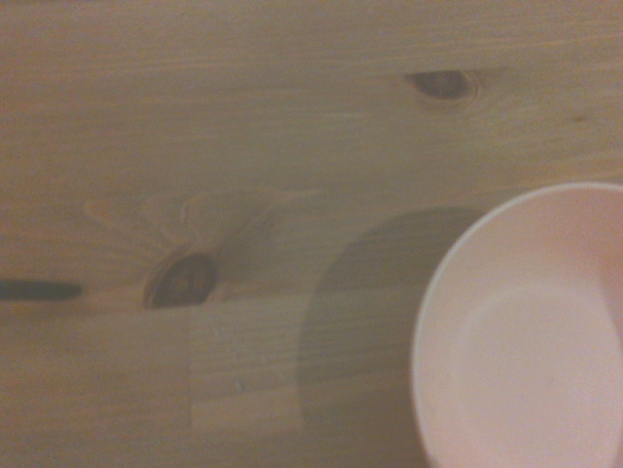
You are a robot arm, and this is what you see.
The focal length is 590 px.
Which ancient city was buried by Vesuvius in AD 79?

Pompeii

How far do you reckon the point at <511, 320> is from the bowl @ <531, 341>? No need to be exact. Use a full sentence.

The distance of the point at <511, 320> from the bowl @ <531, 341> is about 11 mm.

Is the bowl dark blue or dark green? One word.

Neither

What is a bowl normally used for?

A bowl is normally used to hold or serve food.

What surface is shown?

A wooden surface with knots

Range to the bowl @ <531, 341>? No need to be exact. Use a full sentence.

In this image, the depth of the bowl @ <531, 341> is roughly 237 mm.

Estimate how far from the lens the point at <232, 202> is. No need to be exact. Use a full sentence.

From the lens, the point at <232, 202> is about 248 mm away.

